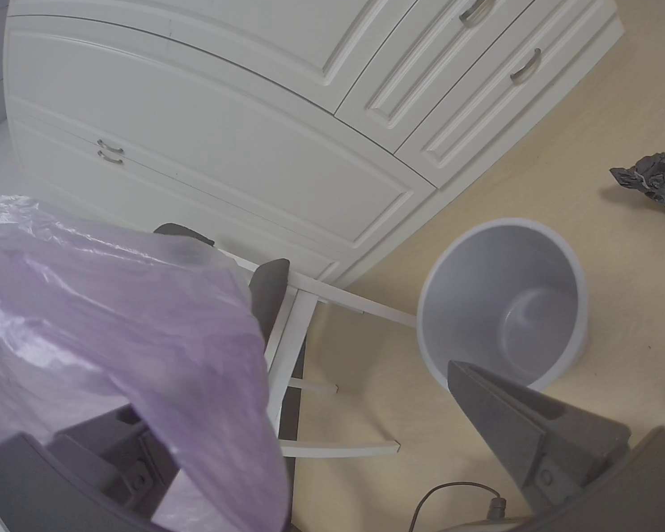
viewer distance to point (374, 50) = 358 millimetres.
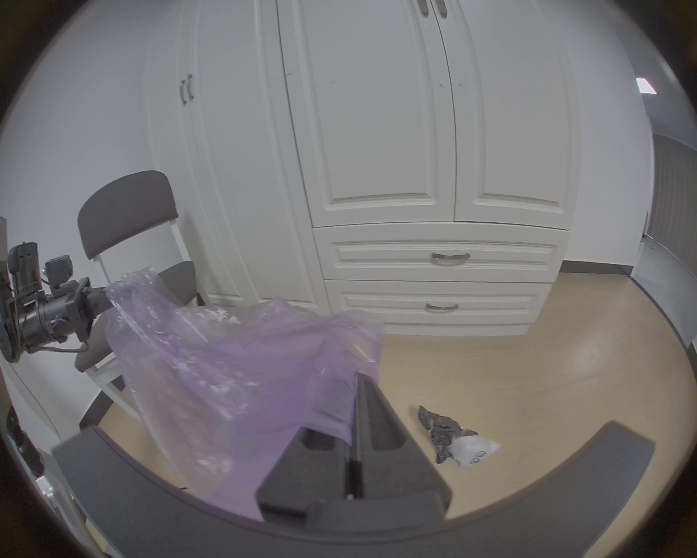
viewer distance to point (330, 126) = 387 millimetres.
